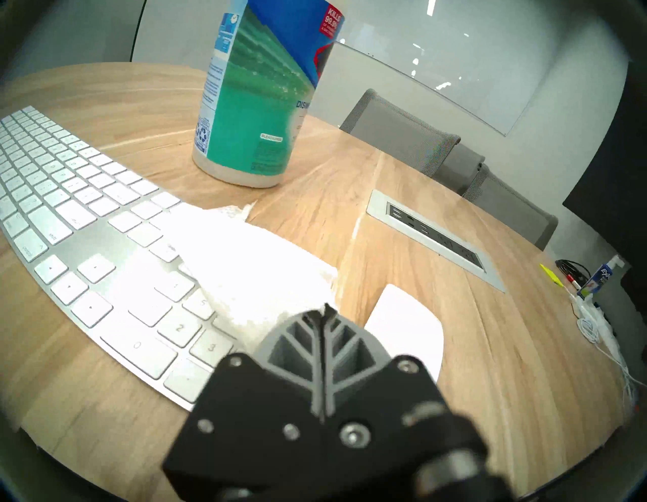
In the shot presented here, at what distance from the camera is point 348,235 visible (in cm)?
27.2

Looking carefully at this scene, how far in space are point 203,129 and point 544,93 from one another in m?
2.911

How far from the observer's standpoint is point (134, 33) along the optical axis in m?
1.293

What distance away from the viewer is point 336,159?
0.504 meters

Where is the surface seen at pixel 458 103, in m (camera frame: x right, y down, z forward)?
(1.269, -1.294, 2.040)

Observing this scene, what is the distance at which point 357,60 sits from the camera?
83.45 inches

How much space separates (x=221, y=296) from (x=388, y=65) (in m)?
2.655

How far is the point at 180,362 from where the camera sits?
10.3cm

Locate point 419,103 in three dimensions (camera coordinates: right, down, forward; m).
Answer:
(0.929, -1.315, 2.143)

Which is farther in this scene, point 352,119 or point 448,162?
point 448,162

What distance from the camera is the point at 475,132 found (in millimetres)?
2100

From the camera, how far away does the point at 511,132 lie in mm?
1988

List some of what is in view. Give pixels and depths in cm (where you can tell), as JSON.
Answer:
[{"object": "blue-green wipes canister", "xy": [259, 98], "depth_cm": 20.3}, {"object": "white wipe", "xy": [252, 267]}, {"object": "white mouse", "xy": [406, 326], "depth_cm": 17.2}, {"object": "flat white keyboard", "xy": [87, 224], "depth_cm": 13.1}]

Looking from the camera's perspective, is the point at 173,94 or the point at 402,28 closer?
the point at 173,94

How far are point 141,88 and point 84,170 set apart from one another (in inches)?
14.13

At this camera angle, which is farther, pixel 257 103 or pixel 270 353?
pixel 257 103

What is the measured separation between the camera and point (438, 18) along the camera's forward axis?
1.750 meters

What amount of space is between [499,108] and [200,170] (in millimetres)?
2704
